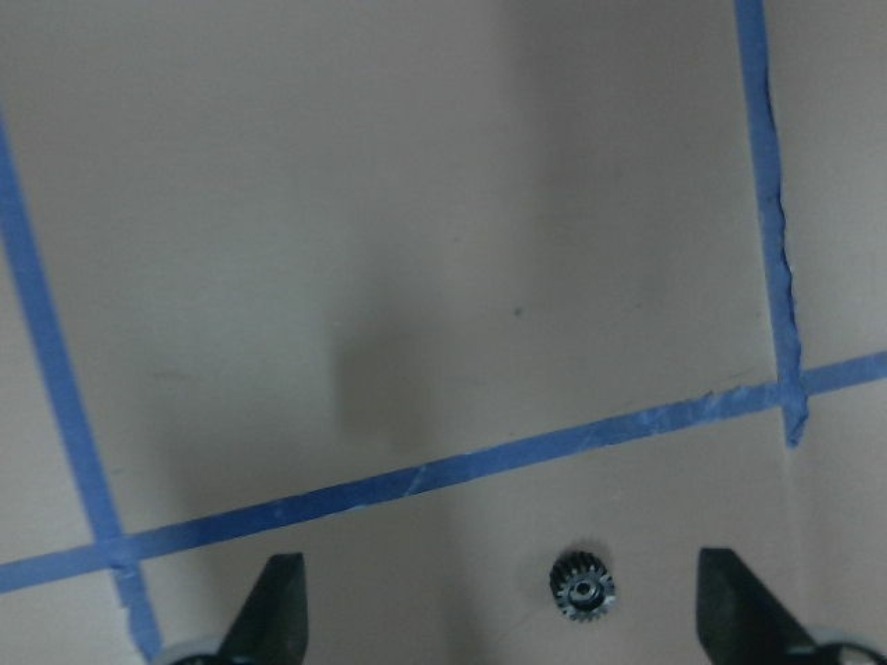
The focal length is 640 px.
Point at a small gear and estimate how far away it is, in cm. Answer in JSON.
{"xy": [584, 588], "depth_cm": 20.1}
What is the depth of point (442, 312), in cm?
18.7
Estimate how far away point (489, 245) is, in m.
0.186
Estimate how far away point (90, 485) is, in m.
0.185
